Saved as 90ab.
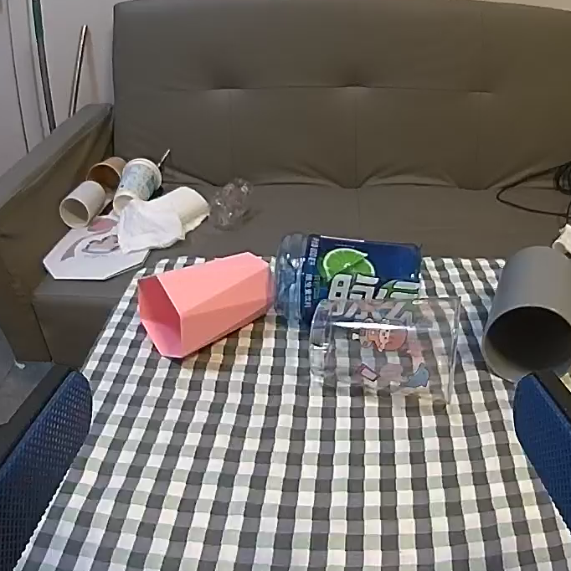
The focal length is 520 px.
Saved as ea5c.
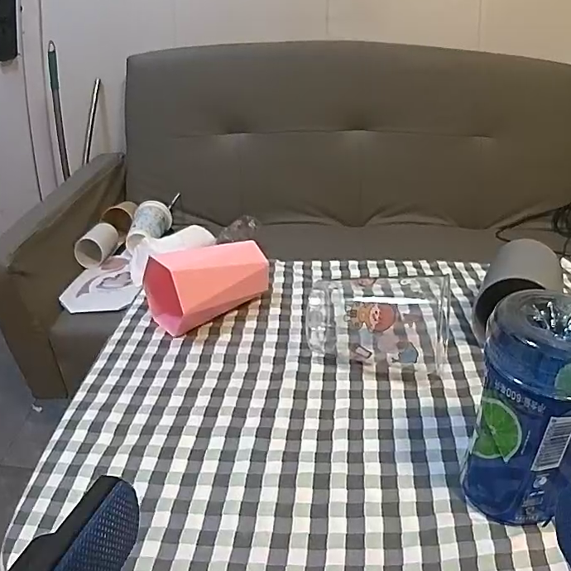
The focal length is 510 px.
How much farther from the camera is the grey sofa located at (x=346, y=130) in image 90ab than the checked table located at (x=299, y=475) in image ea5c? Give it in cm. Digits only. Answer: 88.8
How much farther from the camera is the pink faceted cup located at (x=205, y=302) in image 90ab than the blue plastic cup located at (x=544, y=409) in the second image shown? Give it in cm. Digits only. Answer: 14.8
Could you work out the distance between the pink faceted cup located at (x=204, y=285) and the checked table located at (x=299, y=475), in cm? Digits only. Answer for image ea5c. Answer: 18.2
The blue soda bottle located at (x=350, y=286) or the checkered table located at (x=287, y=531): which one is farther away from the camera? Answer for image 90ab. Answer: blue soda bottle
